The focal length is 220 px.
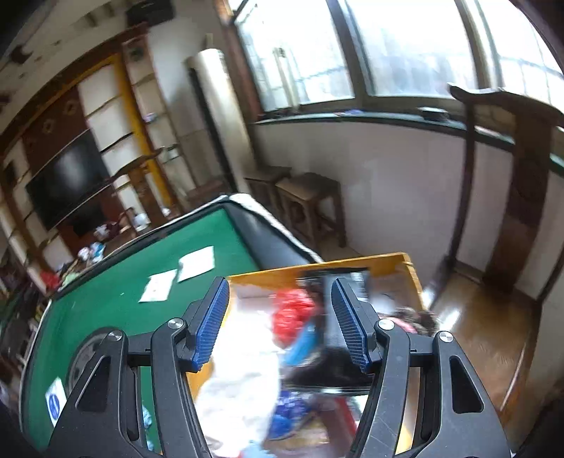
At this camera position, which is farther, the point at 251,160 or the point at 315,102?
the point at 251,160

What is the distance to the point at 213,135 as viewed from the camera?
189.1 centimetres

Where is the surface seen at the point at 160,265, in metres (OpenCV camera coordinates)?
(-0.287, 0.085, 0.470)

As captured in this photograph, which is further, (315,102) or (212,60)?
(212,60)

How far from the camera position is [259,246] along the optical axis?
0.41 metres

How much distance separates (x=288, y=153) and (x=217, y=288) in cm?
168.0

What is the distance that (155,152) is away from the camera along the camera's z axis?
3.776 feet

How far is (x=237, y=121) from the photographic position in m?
1.88

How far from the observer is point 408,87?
2.230ft

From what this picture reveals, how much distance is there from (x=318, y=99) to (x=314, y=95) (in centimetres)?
4.5

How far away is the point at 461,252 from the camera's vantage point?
572 mm

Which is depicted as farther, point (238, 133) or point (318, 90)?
point (238, 133)

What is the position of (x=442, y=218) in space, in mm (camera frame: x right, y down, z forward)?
(629, -47, 662)

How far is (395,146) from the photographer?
0.72 m

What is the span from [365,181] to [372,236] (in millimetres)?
343

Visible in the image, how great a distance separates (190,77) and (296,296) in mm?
2180

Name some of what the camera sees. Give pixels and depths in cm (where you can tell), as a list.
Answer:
- wooden chair [522,183]
- black packet [328,366]: 12.3 cm
- red bag [293,314]: 22.1 cm

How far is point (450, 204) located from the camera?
0.60m
